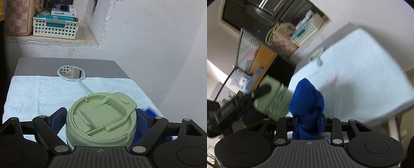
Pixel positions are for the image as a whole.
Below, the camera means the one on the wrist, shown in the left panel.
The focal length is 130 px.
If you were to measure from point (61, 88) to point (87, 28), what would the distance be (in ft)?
2.067

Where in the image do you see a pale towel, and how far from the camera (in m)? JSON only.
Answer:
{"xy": [42, 91], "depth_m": 0.316}

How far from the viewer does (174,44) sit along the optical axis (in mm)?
657

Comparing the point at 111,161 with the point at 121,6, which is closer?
the point at 111,161

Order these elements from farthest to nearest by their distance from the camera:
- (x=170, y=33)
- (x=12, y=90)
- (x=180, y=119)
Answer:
(x=180, y=119) > (x=170, y=33) > (x=12, y=90)

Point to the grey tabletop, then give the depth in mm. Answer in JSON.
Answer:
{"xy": [68, 63], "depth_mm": 468}

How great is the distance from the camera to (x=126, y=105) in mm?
149

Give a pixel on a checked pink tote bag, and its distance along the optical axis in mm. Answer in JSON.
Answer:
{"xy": [20, 13], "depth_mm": 418}

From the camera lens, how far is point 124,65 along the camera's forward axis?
2.175ft

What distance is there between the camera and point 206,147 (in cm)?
5.2

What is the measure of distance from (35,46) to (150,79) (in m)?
0.636

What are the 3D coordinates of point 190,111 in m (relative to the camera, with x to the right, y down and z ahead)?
(0.544, 0.174, 0.698)

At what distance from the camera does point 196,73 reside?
0.672 meters

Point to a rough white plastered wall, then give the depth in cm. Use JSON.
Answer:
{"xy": [157, 22], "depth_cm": 55.8}

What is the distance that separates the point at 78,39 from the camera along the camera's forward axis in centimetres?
58.1

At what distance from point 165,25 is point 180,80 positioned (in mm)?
403

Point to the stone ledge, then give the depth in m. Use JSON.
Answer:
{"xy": [61, 41], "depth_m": 0.523}

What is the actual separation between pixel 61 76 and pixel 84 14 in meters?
0.989

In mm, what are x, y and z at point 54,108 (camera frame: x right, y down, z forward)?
(-109, 57, 284)

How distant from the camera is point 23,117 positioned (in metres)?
0.236

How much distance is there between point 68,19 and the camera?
507 millimetres

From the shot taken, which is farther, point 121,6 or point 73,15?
point 73,15
